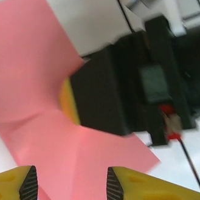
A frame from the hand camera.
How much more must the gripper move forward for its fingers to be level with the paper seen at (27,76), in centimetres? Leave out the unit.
11.8
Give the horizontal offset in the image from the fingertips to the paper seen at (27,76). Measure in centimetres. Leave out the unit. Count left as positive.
3.7
